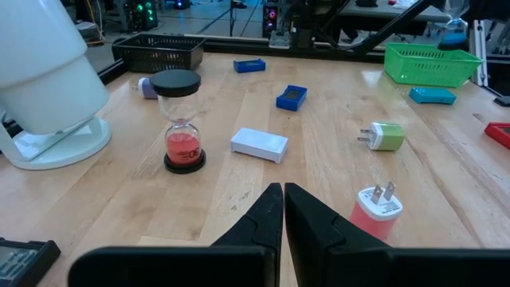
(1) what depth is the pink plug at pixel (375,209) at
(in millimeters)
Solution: The camera is 197 mm from the pink plug at pixel (375,209).
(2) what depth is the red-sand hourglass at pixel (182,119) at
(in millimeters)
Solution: The camera is 254 mm from the red-sand hourglass at pixel (182,119).
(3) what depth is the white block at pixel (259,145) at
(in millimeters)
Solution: The camera is 294 mm from the white block at pixel (259,145).
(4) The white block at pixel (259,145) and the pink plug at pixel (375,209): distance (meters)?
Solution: Around 0.140 m.
